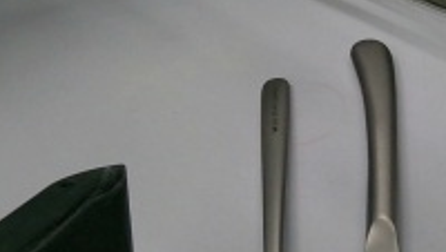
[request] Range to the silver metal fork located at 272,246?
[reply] 16.8 cm
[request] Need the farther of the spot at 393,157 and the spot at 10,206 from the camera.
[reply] the spot at 10,206
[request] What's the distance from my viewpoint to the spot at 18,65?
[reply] 30.6 cm
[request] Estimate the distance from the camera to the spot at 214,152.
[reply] 21.1 cm
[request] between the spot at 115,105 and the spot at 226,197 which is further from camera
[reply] the spot at 115,105
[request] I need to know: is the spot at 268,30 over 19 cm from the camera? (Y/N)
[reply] Y
